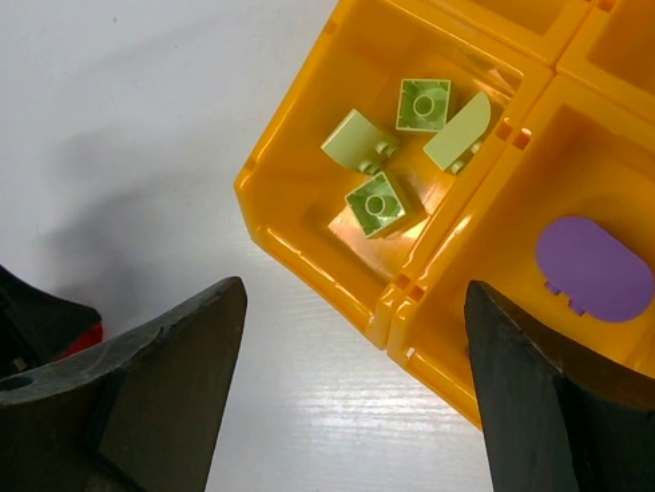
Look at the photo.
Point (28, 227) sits 20 in from the camera.
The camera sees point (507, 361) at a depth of 4 in.
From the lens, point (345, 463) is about 14 in away.
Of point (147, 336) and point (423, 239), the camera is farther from point (423, 239).
